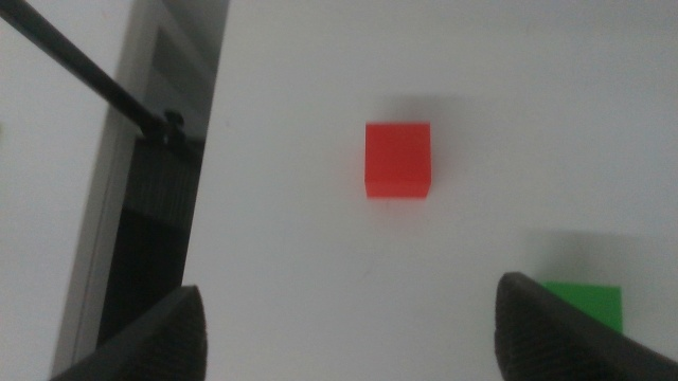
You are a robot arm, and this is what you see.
Query: how much further does the gripper need to advance to be level with the red cube at (399,160)
A: 42.3 centimetres
B: 13.4 centimetres
C: 75.3 centimetres
D: 23.8 centimetres
Result: D: 23.8 centimetres
Query: Does the red cube at (399,160) appear on the right-hand side relative to the gripper?
A: No
B: Yes
Result: B: Yes
